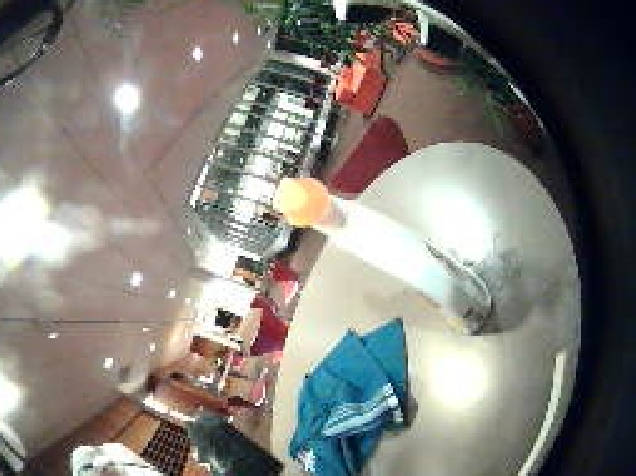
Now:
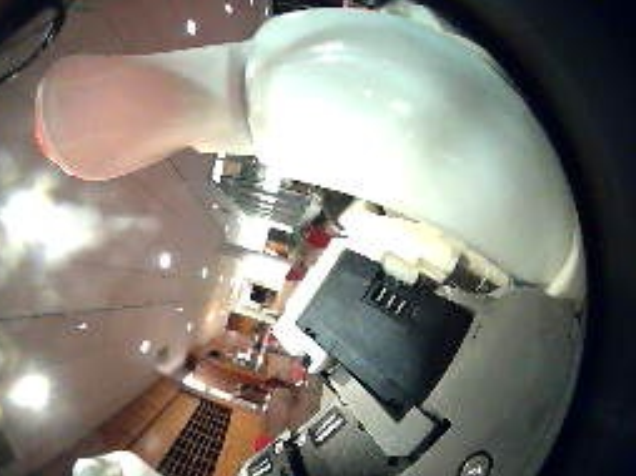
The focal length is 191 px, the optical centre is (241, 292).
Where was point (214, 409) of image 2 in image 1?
[174, 431]
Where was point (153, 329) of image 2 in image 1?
[118, 347]
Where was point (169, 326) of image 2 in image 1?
[133, 345]
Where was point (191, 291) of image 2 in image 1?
[158, 312]
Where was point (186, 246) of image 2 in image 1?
[157, 267]
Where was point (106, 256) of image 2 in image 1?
[81, 269]
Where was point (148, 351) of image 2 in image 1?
[111, 369]
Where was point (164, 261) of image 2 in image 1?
[134, 280]
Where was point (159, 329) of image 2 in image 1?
[123, 347]
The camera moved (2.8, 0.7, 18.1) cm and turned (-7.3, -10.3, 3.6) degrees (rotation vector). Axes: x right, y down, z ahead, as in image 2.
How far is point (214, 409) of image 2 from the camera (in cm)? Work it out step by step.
Same point in image 1: (174, 431)
Lens distortion: too large to triangulate
Depth ≈ 393.8 cm
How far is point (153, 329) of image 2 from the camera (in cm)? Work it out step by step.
Same point in image 1: (118, 347)
Lens distortion: too large to triangulate
Depth ≈ 355.0 cm
